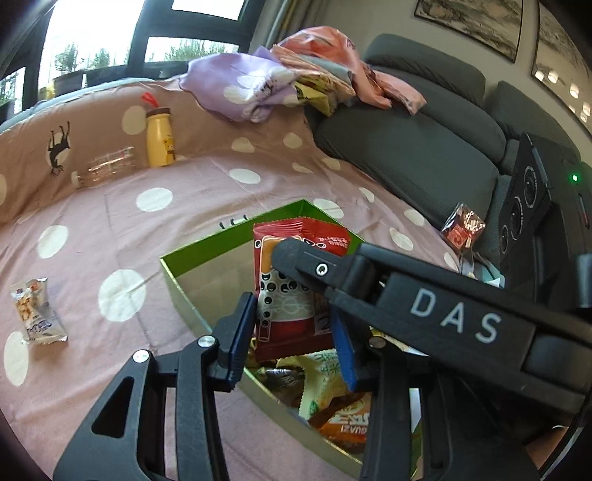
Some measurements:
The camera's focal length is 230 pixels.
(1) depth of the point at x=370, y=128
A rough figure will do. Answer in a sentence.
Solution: Seen from the camera, the point at x=370, y=128 lies at a depth of 664 mm.
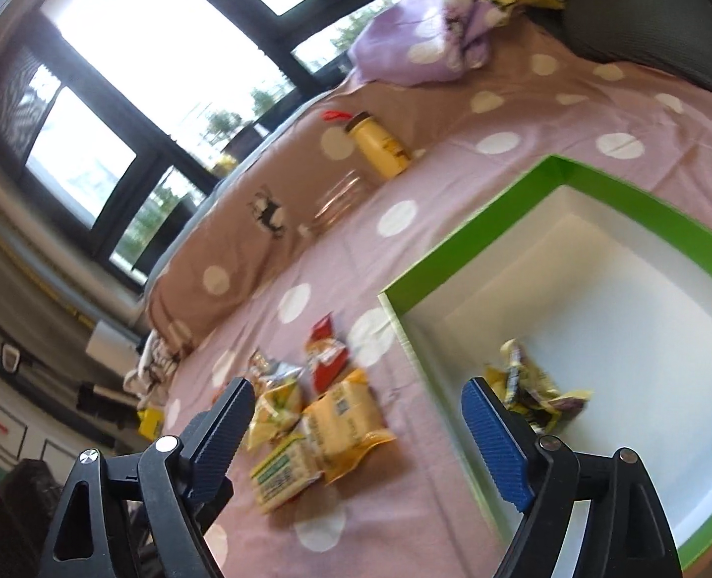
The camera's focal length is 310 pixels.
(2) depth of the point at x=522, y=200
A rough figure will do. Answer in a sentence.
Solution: Seen from the camera, the point at x=522, y=200 lies at a depth of 221 mm.
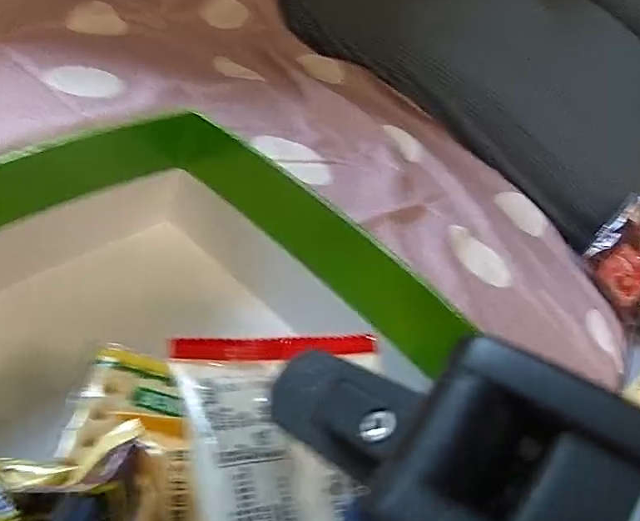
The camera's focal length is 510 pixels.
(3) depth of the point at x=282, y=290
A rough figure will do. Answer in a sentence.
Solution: Seen from the camera, the point at x=282, y=290 lies at a depth of 245 mm.
